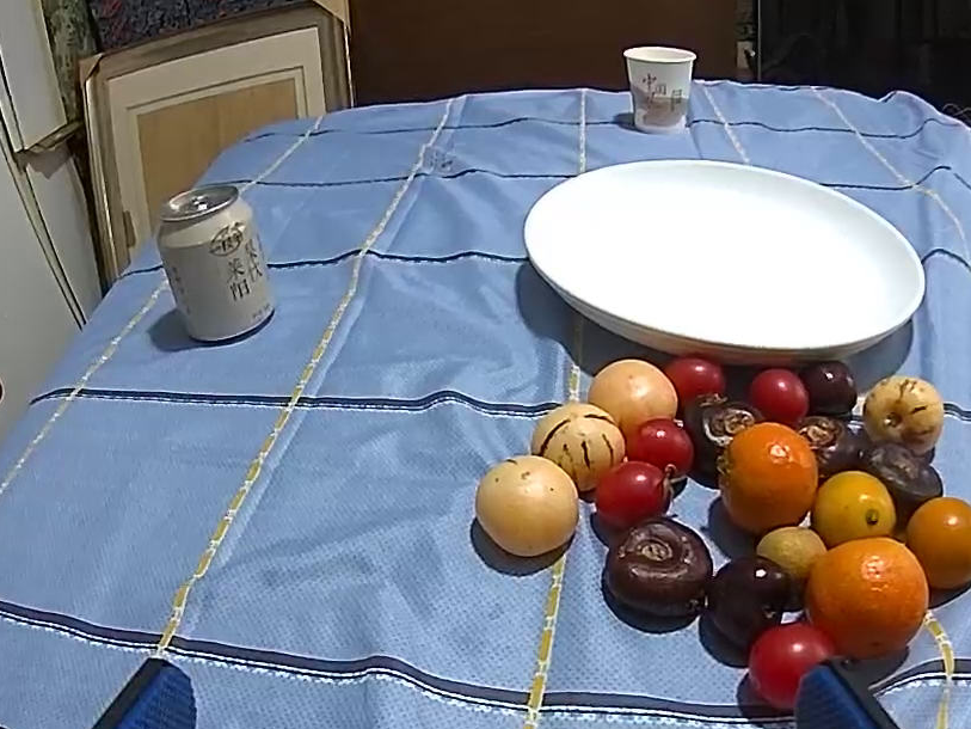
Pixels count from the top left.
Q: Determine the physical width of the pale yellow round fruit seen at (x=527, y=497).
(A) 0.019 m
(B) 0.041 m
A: B
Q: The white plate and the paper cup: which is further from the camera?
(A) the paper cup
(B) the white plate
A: A
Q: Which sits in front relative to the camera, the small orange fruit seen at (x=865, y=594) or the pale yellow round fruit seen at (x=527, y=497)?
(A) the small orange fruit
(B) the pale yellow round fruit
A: A
